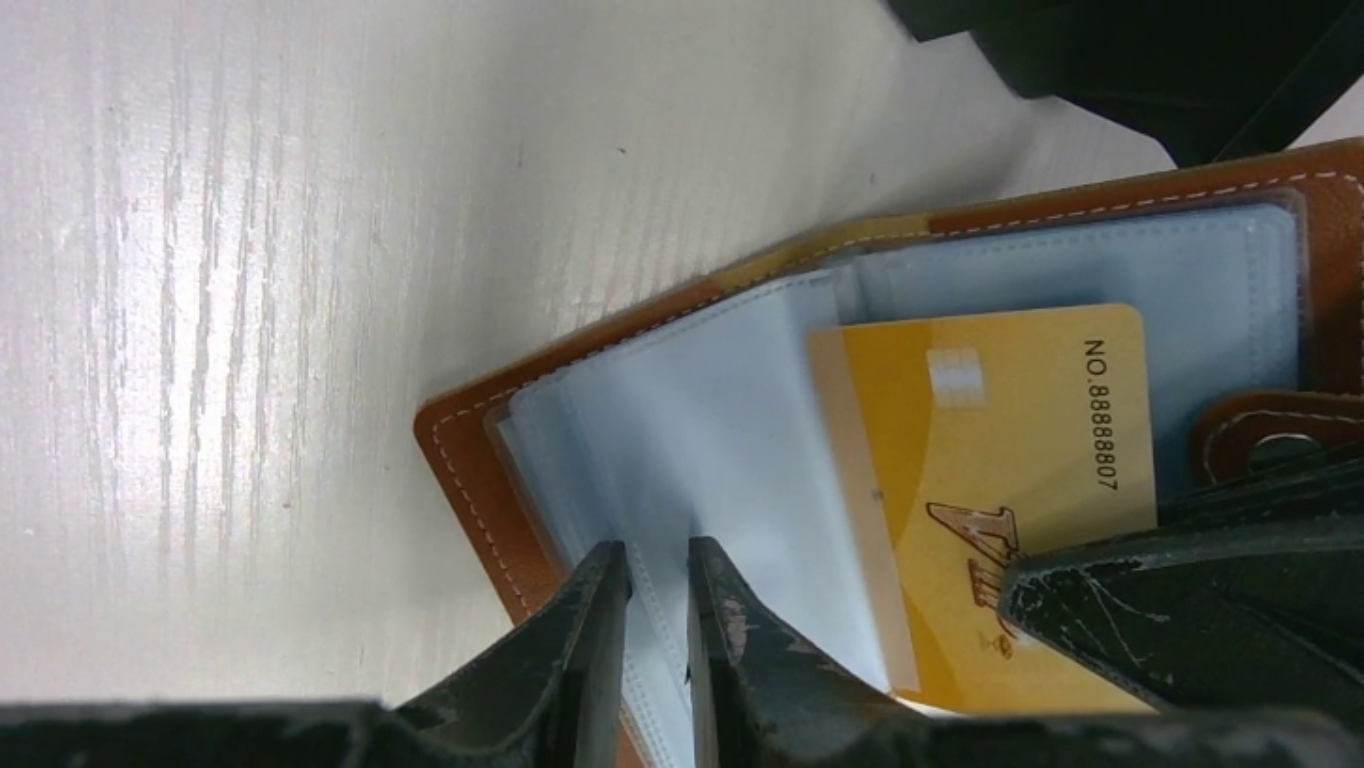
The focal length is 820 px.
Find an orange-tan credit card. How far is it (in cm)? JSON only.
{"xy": [984, 409], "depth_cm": 12.6}
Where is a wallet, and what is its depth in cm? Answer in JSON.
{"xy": [1244, 249], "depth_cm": 10.0}
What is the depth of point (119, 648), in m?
0.13
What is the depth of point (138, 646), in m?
0.13
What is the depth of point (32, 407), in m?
0.12
